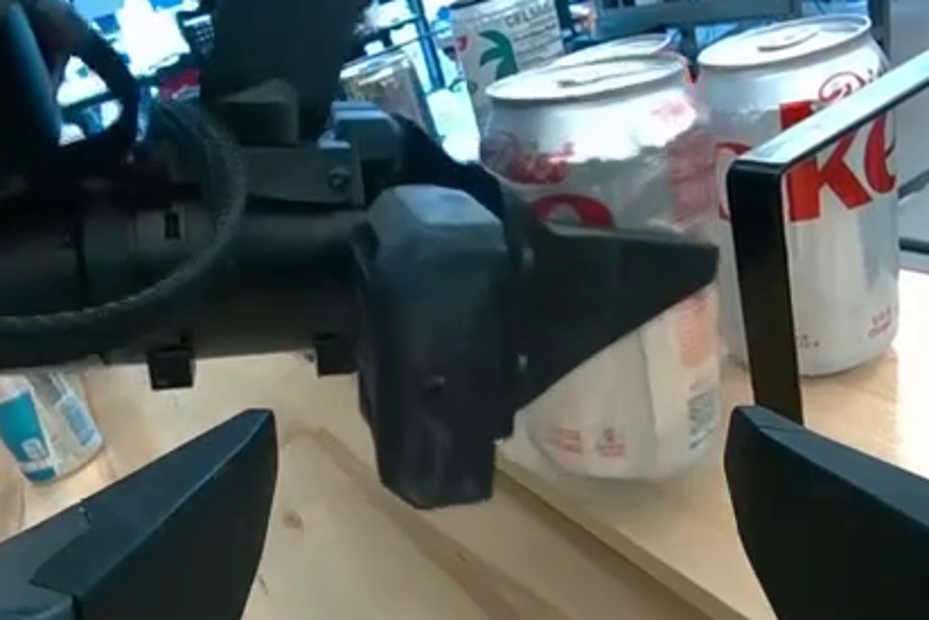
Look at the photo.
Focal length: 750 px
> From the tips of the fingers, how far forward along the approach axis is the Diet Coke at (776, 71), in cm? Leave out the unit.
14.6
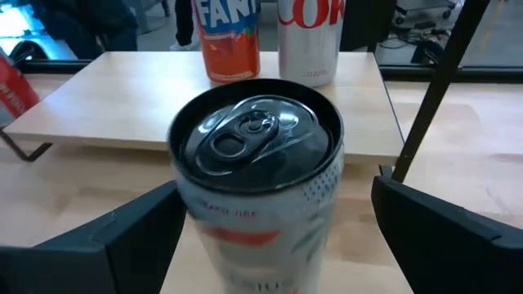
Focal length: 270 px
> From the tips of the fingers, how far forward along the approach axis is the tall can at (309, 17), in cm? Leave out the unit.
17.0
